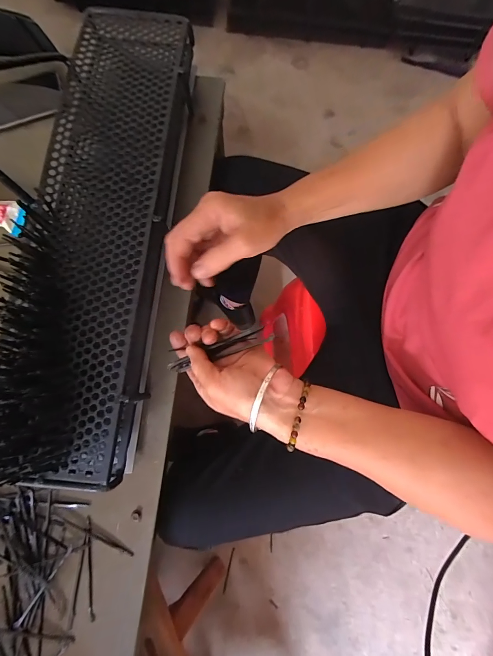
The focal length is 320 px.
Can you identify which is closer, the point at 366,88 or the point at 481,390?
the point at 481,390

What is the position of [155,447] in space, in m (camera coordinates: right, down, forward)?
(-0.115, 0.152, 0.406)

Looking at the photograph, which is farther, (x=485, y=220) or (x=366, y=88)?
(x=366, y=88)

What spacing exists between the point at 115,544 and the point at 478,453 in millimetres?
411

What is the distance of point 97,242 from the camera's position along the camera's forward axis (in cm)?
37.5

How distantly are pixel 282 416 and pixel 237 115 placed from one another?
3.865 feet

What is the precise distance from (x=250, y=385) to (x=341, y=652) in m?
0.987

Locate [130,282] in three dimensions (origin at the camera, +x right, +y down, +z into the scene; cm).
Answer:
(-13.2, -5.2, 36.2)

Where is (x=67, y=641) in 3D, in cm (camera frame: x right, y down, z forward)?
(-20.6, 36.1, 37.1)

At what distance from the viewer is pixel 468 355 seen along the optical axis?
0.223 m

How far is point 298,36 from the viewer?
1.213 meters

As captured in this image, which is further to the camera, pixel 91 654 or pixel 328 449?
pixel 91 654

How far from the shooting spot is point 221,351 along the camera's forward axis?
0.322 m

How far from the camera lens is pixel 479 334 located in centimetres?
21.4

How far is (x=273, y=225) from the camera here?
0.292 metres

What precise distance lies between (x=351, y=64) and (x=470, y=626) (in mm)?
1889

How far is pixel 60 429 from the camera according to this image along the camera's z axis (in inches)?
13.23

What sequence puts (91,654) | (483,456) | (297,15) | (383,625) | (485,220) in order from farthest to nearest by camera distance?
(297,15)
(383,625)
(91,654)
(483,456)
(485,220)

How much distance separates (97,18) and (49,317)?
43.0 centimetres

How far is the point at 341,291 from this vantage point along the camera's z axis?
45.3 centimetres

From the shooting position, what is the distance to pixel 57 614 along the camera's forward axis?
375 millimetres

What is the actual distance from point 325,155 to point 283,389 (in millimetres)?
1122

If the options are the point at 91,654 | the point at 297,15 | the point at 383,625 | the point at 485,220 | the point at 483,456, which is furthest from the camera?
the point at 297,15
